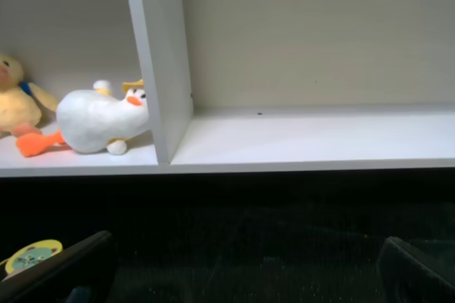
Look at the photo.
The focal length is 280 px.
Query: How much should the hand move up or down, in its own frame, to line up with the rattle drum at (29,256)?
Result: down: 16.9 cm
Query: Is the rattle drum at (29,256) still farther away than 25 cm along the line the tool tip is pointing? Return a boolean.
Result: false
